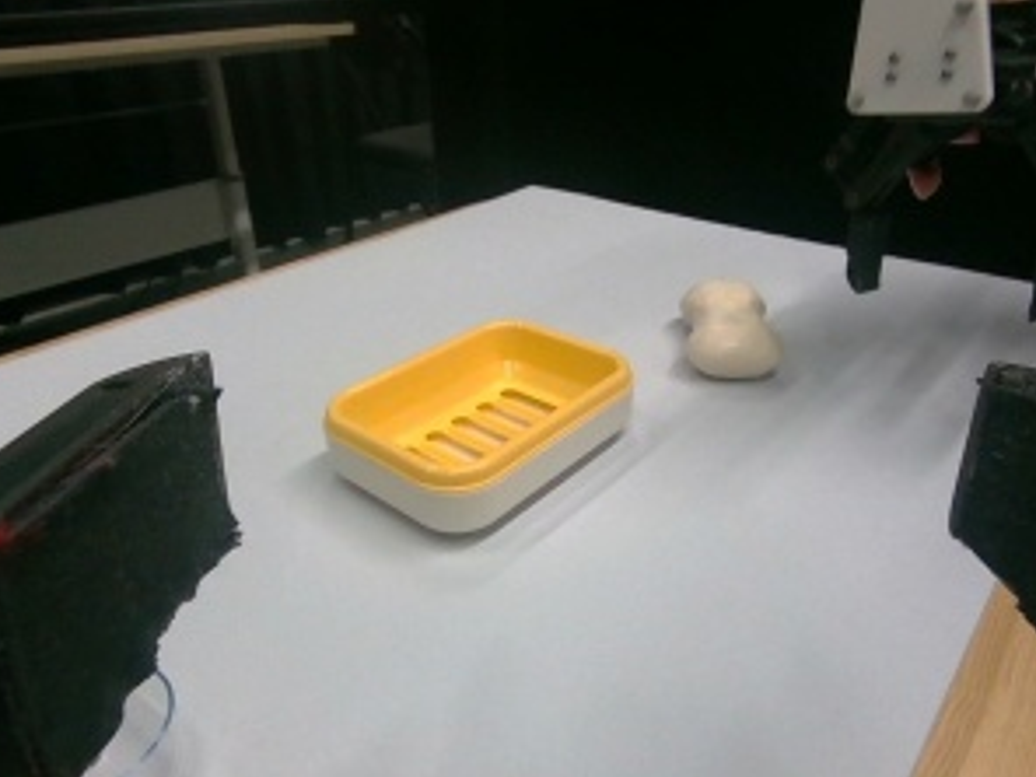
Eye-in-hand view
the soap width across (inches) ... 1.8
